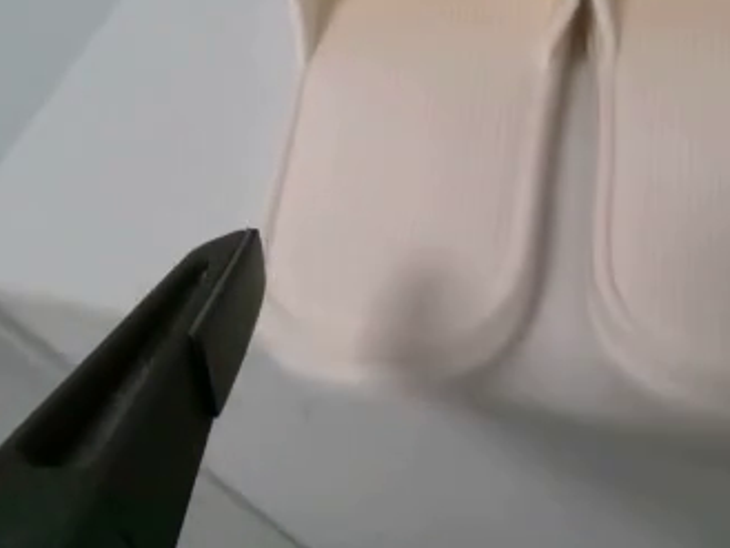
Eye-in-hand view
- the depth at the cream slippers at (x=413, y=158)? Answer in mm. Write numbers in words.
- Two hundred nineteen millimetres.
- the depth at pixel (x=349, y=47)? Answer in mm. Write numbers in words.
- Two hundred forty-nine millimetres.
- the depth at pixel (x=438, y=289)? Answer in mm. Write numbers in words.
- Two hundred millimetres.
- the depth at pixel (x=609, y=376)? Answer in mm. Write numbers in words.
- One hundred eighty-nine millimetres.
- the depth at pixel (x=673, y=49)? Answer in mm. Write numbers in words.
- Two hundred thirty-one millimetres.
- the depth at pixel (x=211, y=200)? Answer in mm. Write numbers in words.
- Two hundred forty-two millimetres.
